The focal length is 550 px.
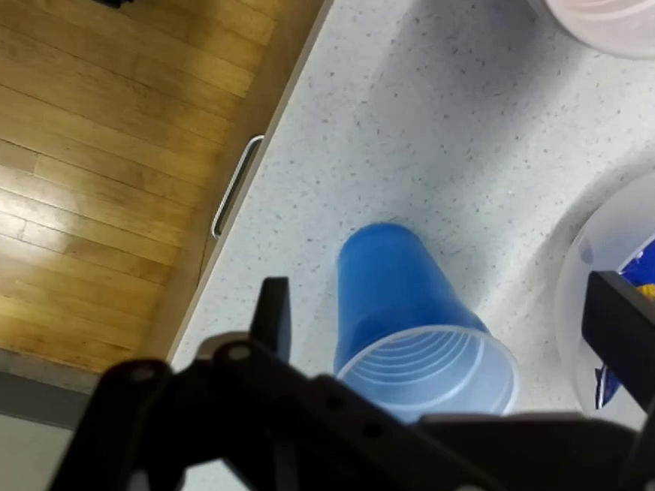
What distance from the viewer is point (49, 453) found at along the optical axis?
56.37 inches

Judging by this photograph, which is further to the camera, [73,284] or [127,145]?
[73,284]

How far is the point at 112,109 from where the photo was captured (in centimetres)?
118.6

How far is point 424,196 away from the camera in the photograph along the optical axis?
13.44 inches

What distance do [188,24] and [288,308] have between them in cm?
109.3

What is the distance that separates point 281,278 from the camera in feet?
0.508

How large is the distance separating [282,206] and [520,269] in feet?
0.555

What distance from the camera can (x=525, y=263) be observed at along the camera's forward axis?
374mm

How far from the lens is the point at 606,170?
0.342 meters

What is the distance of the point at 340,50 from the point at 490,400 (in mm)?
199

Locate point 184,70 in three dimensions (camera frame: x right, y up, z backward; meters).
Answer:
(-0.297, 0.365, -1.146)

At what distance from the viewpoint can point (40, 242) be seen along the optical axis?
1.358 metres

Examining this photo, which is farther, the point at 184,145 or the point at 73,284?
the point at 73,284

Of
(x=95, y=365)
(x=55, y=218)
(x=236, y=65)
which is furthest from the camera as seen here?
(x=95, y=365)

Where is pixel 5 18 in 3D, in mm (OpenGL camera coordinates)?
(-628, 444, -1080)

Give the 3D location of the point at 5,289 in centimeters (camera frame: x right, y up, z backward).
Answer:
(-82.3, -11.2, -142.1)

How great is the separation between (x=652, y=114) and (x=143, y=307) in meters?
1.362

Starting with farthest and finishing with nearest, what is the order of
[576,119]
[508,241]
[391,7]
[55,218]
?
1. [55,218]
2. [508,241]
3. [576,119]
4. [391,7]

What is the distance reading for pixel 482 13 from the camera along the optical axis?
289mm

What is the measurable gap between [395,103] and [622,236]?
0.154 m

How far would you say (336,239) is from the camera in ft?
1.159

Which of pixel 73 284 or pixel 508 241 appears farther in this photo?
pixel 73 284
